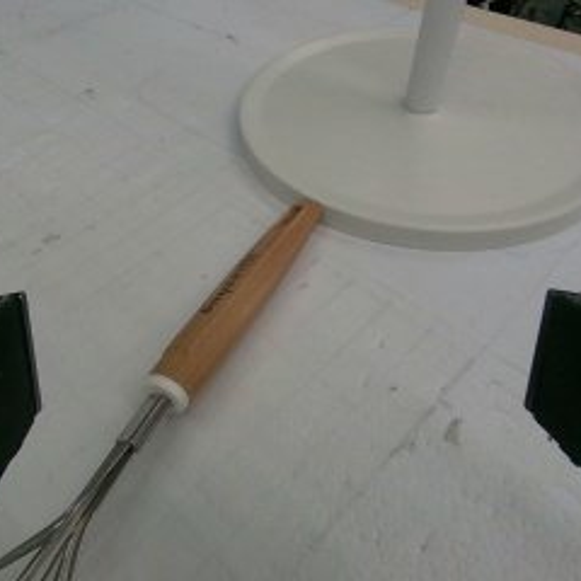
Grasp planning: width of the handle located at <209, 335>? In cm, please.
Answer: ~2 cm.
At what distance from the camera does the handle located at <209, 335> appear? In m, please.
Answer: ~0.19 m.
